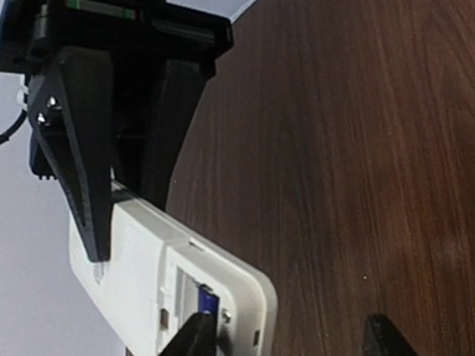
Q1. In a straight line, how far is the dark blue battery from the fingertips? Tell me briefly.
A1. 2.1cm.

